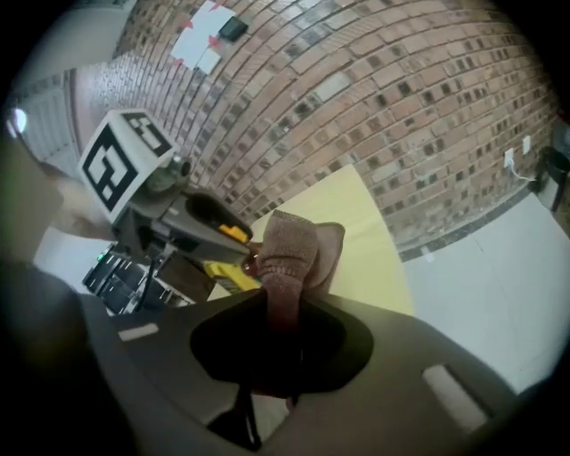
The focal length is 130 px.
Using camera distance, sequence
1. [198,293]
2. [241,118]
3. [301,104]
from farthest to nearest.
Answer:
[198,293] > [241,118] > [301,104]

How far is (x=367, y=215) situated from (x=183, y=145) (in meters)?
0.87

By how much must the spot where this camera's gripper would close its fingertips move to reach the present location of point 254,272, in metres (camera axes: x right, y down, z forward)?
(-0.031, 0.008, 0.050)

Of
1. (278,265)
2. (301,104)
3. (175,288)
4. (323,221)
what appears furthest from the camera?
(175,288)

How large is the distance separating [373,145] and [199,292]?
7.292 ft

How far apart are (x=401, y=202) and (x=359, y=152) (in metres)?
0.30

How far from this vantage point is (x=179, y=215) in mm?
104

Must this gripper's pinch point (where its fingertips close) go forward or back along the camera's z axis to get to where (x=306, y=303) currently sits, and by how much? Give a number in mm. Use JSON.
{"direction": "back", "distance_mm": 29}

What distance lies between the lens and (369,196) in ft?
0.87

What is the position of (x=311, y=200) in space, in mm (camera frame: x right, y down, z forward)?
(90, -75, 461)

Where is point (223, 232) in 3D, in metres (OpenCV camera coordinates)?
(-0.066, 0.010, 0.136)

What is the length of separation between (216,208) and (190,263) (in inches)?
75.78

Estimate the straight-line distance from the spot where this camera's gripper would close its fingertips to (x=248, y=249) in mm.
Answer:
58

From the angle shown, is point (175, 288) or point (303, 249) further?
point (175, 288)

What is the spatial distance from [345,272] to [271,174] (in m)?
0.51

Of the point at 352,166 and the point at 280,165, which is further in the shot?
the point at 280,165

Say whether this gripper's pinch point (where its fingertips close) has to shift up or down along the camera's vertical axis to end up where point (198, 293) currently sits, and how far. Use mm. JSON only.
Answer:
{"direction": "down", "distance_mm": 905}

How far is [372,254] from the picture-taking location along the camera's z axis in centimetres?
17.5

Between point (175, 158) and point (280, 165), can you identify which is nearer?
point (175, 158)

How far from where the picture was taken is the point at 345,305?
6.7 cm

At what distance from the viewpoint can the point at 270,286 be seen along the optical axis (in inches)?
3.42

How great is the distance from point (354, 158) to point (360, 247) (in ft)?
1.30

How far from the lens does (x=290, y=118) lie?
1.334ft

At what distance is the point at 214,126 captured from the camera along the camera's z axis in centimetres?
47.5

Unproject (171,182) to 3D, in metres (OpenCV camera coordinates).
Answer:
(-0.118, -0.042, 0.111)

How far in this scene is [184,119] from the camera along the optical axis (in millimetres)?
464

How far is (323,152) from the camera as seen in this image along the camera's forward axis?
1.517 feet
